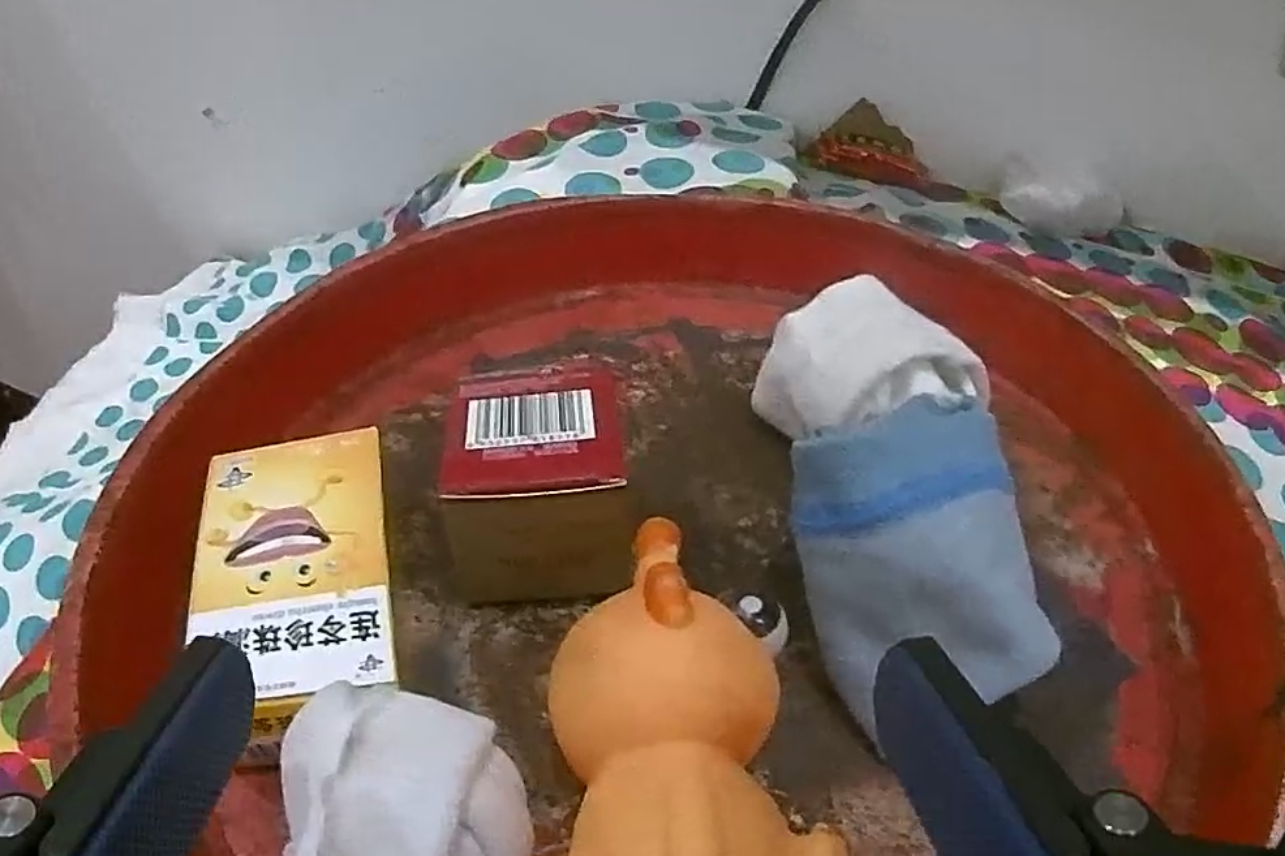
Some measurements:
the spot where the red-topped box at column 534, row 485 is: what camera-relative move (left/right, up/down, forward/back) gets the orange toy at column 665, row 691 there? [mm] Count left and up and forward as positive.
25, 33, 47
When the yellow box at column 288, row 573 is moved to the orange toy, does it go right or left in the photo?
right
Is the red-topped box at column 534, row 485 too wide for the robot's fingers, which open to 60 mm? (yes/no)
no
